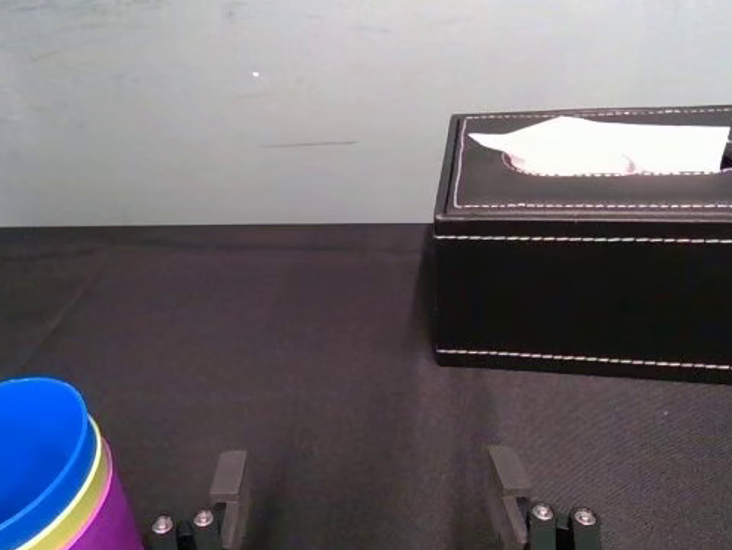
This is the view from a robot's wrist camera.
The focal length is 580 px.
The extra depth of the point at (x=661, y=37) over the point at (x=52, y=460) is 384 mm.
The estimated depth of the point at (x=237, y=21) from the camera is 638 mm.
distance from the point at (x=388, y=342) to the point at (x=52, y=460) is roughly 194 mm
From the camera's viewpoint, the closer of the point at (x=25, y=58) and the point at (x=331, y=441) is the point at (x=331, y=441).
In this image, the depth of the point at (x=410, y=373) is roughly 325 mm.
